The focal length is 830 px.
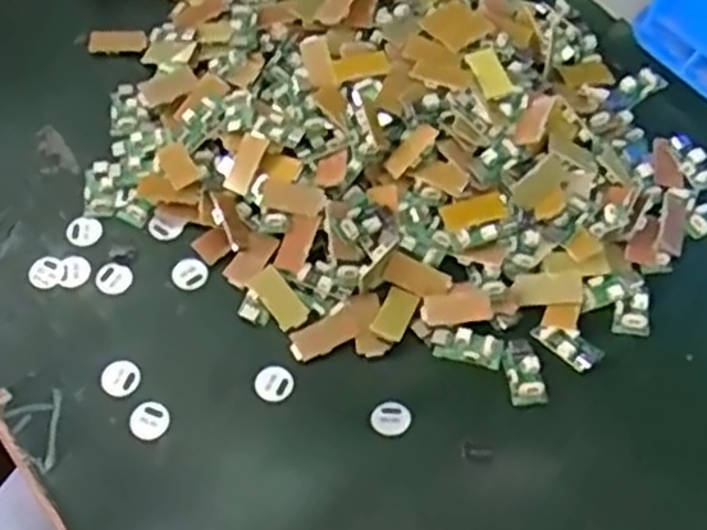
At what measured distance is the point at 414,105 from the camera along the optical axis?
0.430 meters

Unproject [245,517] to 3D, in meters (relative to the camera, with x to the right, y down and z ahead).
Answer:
(-0.045, 0.106, 0.345)

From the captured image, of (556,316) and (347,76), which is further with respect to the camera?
(347,76)

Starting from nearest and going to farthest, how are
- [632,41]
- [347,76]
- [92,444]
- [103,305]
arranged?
1. [92,444]
2. [103,305]
3. [347,76]
4. [632,41]

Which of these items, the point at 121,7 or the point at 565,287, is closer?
the point at 565,287

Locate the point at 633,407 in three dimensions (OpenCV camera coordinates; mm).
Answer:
(126, 64, 382)

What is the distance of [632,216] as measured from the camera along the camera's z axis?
42.1 cm

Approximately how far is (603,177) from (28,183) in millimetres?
298

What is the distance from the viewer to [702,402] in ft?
1.284

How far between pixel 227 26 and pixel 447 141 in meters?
0.146

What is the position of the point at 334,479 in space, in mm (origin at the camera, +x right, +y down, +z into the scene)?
(-8, 92, 357)

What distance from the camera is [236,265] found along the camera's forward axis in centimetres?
40.3

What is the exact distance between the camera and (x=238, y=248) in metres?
0.405

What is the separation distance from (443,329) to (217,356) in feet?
0.350

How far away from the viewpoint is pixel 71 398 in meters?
0.364

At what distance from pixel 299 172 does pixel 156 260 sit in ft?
0.274

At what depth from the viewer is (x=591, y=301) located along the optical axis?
0.404 m

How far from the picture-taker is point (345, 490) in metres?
0.354

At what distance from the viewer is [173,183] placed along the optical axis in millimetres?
418

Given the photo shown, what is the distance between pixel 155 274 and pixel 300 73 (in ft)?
0.442

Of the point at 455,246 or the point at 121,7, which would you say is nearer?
the point at 455,246

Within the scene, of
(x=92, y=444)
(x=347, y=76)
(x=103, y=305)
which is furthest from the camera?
(x=347, y=76)

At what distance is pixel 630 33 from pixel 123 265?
1.045 feet
